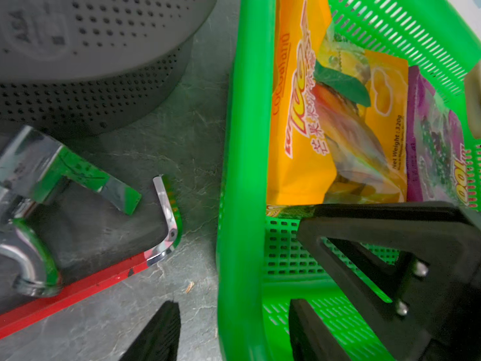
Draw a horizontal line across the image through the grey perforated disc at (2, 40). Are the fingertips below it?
yes
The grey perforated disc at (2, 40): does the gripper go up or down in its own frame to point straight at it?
up
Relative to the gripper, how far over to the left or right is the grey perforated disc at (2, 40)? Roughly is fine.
left 3 inches
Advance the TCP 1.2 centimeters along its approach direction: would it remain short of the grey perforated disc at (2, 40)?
yes
